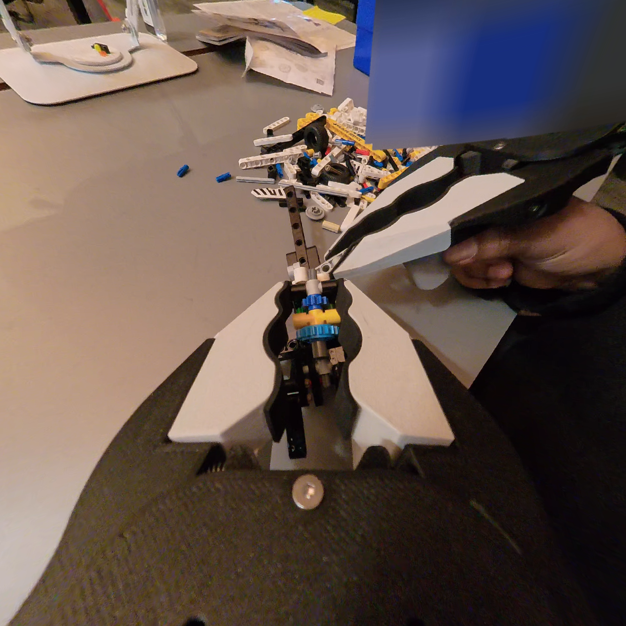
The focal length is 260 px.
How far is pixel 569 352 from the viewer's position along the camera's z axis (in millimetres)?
184

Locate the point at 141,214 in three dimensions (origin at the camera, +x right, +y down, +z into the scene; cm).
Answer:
(-15.5, -9.0, 23.8)

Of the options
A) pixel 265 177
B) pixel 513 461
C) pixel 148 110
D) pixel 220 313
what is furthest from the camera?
pixel 148 110

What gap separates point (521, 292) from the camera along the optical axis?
21.6 centimetres

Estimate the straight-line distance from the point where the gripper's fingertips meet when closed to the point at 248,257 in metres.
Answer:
0.098

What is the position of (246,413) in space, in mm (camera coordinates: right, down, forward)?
(-17, 26, 69)

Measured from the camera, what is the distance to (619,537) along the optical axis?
0.120 meters

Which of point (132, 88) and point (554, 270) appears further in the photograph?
point (132, 88)

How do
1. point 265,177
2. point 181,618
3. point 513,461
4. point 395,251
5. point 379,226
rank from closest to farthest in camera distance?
point 181,618, point 513,461, point 395,251, point 379,226, point 265,177

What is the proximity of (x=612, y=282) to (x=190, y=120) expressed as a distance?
0.437 metres

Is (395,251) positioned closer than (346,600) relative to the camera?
No

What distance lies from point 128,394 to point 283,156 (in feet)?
0.867

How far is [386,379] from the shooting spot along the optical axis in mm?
79

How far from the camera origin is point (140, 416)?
0.222 ft

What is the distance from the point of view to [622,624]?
0.108 meters

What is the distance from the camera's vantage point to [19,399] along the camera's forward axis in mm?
154

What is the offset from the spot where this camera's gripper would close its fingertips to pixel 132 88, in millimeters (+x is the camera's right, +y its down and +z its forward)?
(-237, -281, 194)

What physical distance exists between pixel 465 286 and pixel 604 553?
0.165 m

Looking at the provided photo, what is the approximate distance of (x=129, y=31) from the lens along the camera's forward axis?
0.394 metres

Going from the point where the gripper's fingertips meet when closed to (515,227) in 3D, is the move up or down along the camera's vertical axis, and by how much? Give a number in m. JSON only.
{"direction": "up", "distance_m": 0.034}

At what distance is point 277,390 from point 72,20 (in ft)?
11.603

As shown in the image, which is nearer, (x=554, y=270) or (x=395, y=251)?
(x=395, y=251)

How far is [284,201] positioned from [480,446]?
0.819ft

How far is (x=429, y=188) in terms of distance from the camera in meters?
0.158

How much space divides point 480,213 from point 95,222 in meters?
0.289

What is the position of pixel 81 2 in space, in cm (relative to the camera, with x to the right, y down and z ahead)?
(-110.2, -148.1, 125.1)

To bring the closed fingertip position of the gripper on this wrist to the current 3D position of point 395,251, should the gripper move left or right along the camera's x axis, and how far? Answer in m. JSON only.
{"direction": "right", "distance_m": 0.044}
